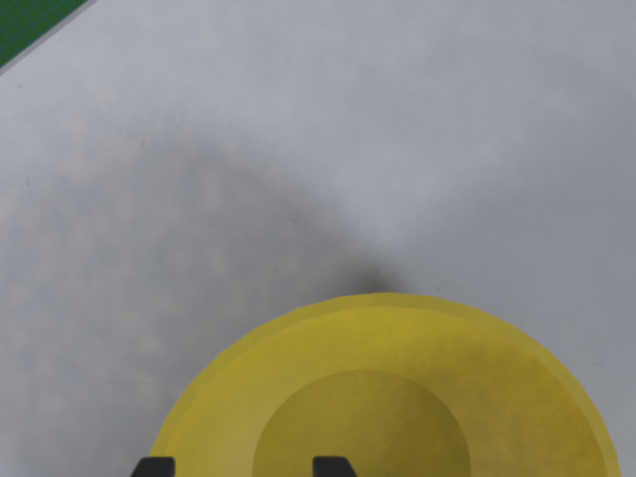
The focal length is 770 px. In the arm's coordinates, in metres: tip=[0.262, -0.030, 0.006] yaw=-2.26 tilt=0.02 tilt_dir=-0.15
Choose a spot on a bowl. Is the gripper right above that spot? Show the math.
Bowl: pixel (407, 425)
Spot straight below the gripper: (245, 383)
Gap right in the image ~ 0.042 m
Gap up in the image ~ -0.015 m
Image right, in the arm's axes = (cos(yaw), sin(yaw)) = (cos(-2.26), sin(-2.26)) = (-0.636, -0.772)
Image up, in the arm's axes = (-sin(yaw), cos(yaw)) = (0.772, -0.636)
Move = gap right * image right + gap up * image up = 0.042 * (-0.636, -0.772) + (-0.015) * (0.772, -0.636) = (-0.038, -0.023) m
New position = tip + move = (0.262, -0.030) + (-0.038, -0.023) = (0.224, -0.053) m
Length of the move = sqrt((-0.038)**2 + (-0.023)**2) = 0.044 m
Lined up (within 0.02 m)? 0.044 >= 0.02, so no
